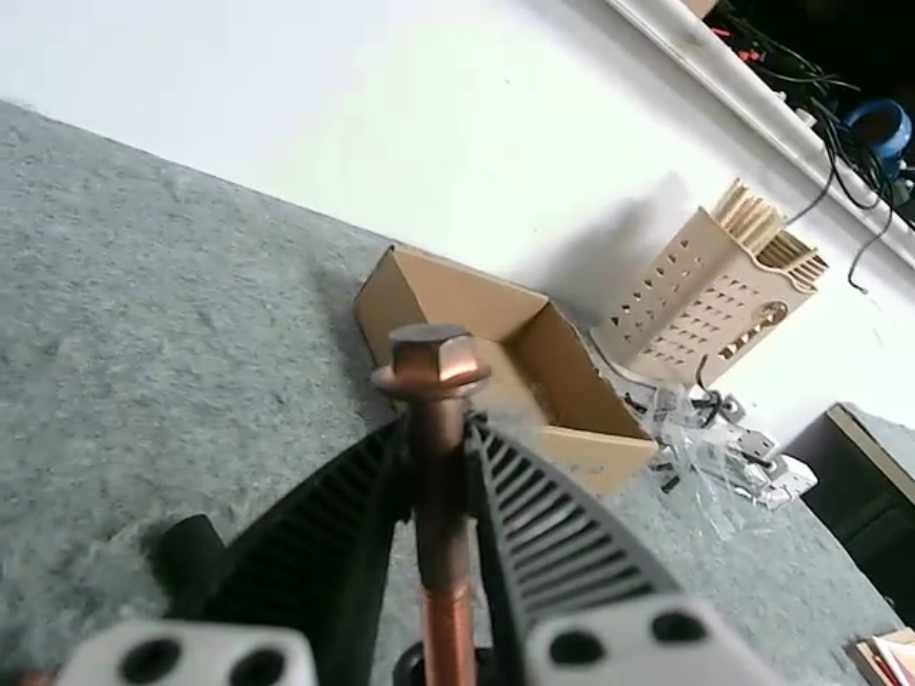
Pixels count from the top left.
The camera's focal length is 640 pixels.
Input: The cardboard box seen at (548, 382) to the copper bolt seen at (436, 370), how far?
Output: 37.4 cm
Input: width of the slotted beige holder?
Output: 20.9 cm
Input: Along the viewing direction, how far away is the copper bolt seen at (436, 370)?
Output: 11.9 cm
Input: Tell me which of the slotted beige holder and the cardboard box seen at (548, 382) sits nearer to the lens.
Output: The cardboard box
